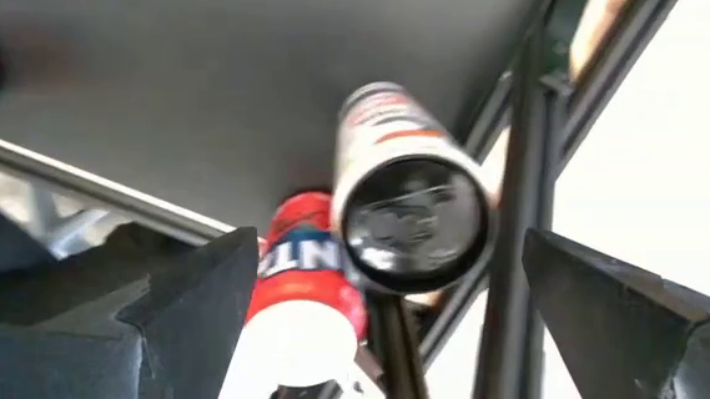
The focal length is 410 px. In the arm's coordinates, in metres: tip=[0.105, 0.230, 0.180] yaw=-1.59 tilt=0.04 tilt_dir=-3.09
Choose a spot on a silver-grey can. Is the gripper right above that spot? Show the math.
Silver-grey can: at (412, 213)
Going straight down, the gripper lands at: (377, 145)
Gap right in the image ≈ 0.016 m
Gap up in the image ≈ -0.029 m
Image right, in the arm's axes = (cos(yaw), sin(yaw)) = (cos(-1.59), sin(-1.59)) = (-0.019, -1.000)
Image up, in the arm's axes = (-sin(yaw), cos(yaw)) = (1.000, -0.019)
Move = gap right * image right + gap up * image up = 0.016 * (-0.019, -1.000) + (-0.029) * (1.000, -0.019) = (-0.029, -0.015) m
Goal = tip + move = (0.105, 0.230) + (-0.029, -0.015) = (0.076, 0.215) m
Length of the move = sqrt((-0.029)^2 + (-0.015)^2) = 0.033 m
Lined up (within 0.02 m)? 0.033 >= 0.02, so no
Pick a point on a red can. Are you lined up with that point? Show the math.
Red can: at (311, 287)
Going straight down, the gripper lands at: (377, 145)
Gap right in the image ≈ -0.031 m
Gap up in the image ≈ -0.067 m
Image right, in the arm's axes = (cos(yaw), sin(yaw)) = (cos(-1.59), sin(-1.59)) = (-0.019, -1.000)
Image up, in the arm's axes = (-sin(yaw), cos(yaw)) = (1.000, -0.019)
Move = gap right * image right + gap up * image up = -0.031 * (-0.019, -1.000) + (-0.067) * (1.000, -0.019) = (-0.066, 0.032) m
Goal = tip + move = (0.105, 0.230) + (-0.066, 0.032) = (0.039, 0.262) m
Length of the move = sqrt((-0.066)^2 + 0.032^2) = 0.073 m
Lined up (within 0.02 m)? 0.073 >= 0.02, so no
